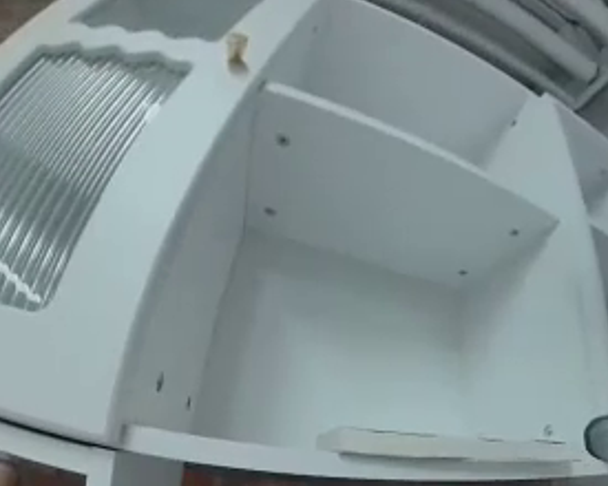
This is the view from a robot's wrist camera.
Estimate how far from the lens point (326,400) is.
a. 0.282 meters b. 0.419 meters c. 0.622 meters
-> b. 0.419 meters
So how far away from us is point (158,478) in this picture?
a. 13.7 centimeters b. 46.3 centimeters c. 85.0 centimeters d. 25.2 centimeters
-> d. 25.2 centimeters
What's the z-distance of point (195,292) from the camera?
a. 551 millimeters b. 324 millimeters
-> b. 324 millimeters
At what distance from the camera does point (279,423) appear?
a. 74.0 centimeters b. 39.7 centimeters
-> b. 39.7 centimeters
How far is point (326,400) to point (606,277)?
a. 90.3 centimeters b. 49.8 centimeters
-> b. 49.8 centimeters
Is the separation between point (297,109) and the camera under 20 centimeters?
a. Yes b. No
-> b. No
